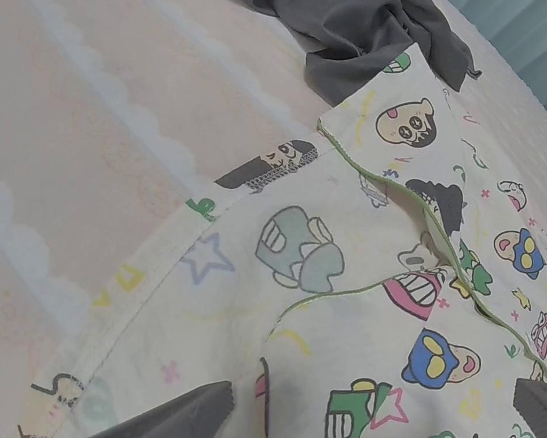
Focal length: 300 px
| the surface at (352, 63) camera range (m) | 0.20 |
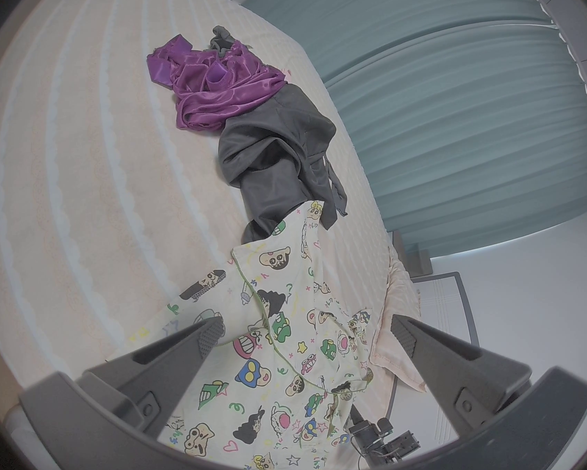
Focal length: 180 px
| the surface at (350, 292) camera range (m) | 0.51 |
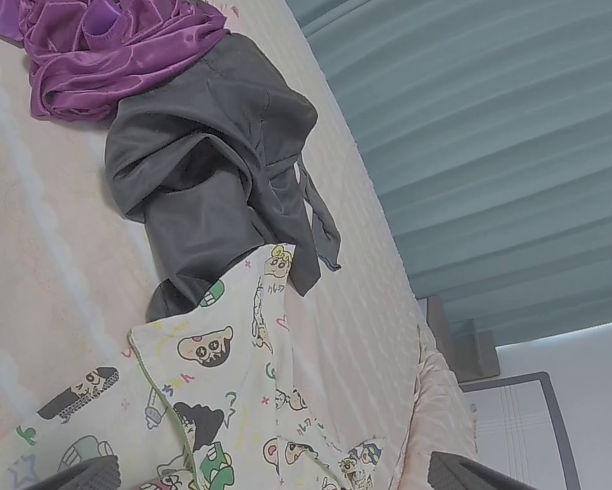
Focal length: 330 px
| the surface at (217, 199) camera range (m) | 0.29 |
